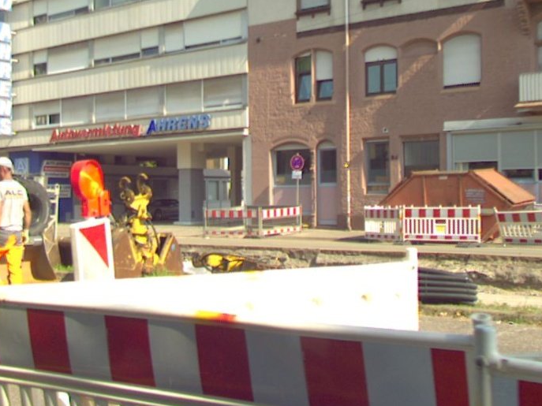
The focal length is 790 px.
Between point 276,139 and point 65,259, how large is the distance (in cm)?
2005

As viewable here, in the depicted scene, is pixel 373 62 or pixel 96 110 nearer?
pixel 373 62

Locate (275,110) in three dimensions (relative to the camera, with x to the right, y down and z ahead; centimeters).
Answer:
(14, -375, 3287)

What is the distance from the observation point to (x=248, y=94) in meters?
33.6

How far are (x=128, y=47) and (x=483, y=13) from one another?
17.1m

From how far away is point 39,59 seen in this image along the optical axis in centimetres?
4133

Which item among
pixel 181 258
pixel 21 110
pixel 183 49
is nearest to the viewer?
pixel 181 258

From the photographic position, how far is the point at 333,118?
31.5 metres

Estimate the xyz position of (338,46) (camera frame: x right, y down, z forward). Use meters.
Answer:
(2.59, -5.94, 31.20)

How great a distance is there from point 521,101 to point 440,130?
10.3ft

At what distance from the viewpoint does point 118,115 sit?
38.0 m

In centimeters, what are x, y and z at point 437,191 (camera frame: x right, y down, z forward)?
(485, -36, 2420)

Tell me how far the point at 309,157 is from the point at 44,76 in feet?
51.6

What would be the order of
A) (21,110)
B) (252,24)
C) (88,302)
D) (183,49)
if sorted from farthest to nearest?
1. (21,110)
2. (183,49)
3. (252,24)
4. (88,302)

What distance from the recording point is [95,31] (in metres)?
38.6

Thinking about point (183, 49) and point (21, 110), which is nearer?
point (183, 49)

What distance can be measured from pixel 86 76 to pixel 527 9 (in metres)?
21.3

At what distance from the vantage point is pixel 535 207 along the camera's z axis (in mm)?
24899

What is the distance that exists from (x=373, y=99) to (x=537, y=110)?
6273 millimetres

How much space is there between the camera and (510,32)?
90.9ft

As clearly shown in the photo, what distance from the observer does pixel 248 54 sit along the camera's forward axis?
110 feet

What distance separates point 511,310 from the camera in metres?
8.46
